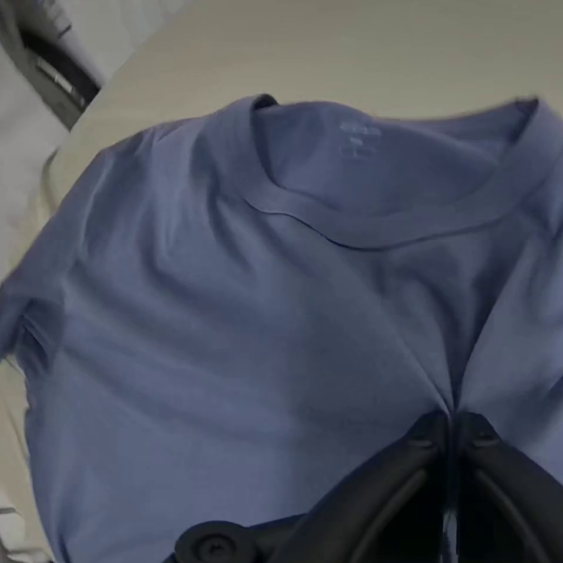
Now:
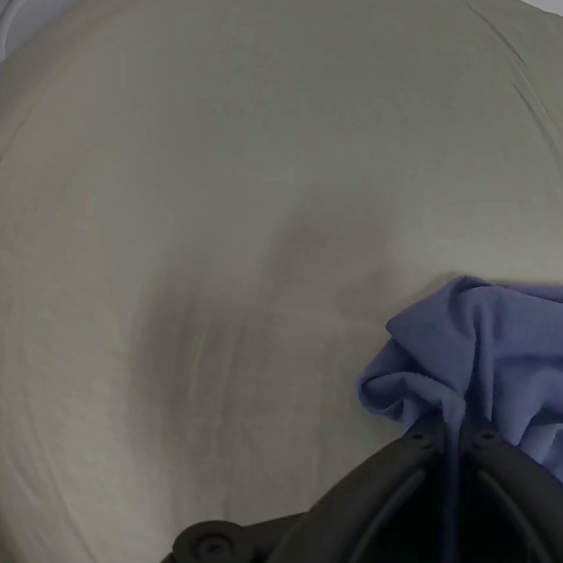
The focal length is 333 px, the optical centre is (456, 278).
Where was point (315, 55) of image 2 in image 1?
out of view
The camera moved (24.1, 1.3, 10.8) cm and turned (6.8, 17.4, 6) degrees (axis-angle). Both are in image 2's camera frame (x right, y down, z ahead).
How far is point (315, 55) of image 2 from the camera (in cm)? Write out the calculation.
In image 1: out of view, so can't triangulate
Depth by eye ≈ 20.0 cm
